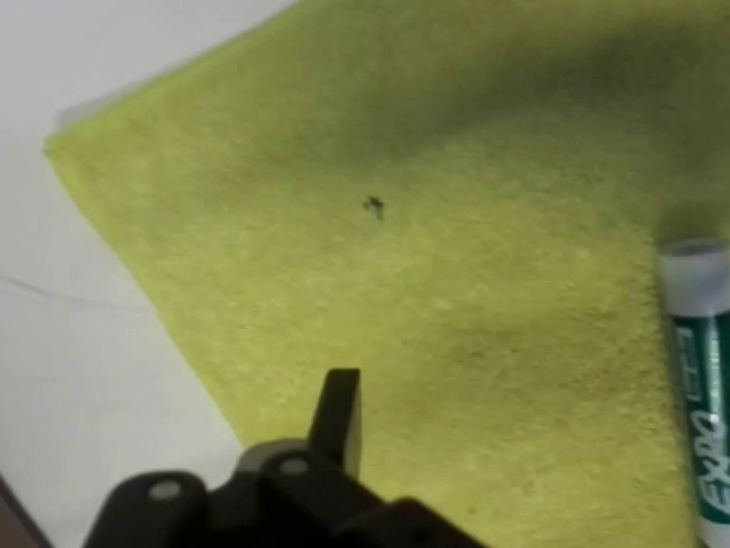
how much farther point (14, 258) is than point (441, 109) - 0.038 meters
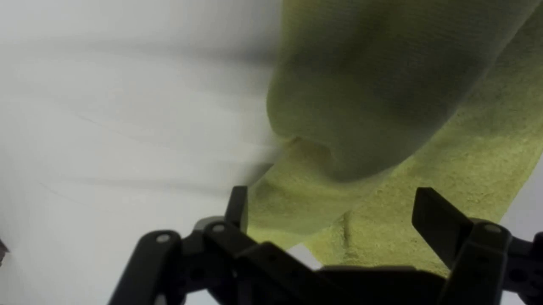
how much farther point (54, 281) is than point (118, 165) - 0.112 meters
